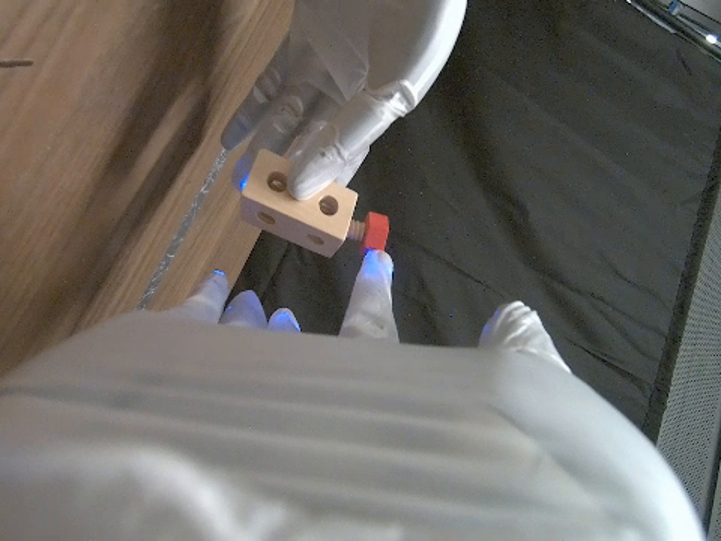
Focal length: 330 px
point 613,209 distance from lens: 0.770 metres.
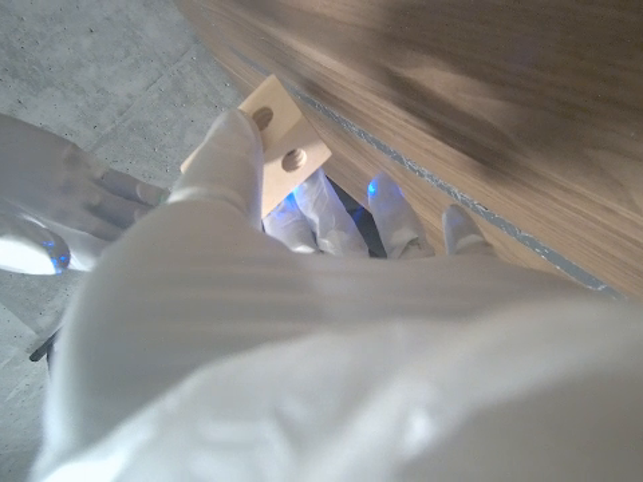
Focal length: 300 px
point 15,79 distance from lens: 0.603 metres.
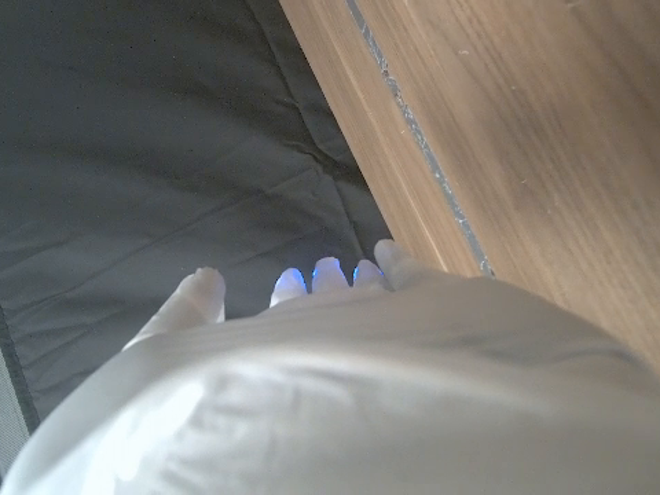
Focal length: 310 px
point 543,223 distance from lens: 0.206 metres.
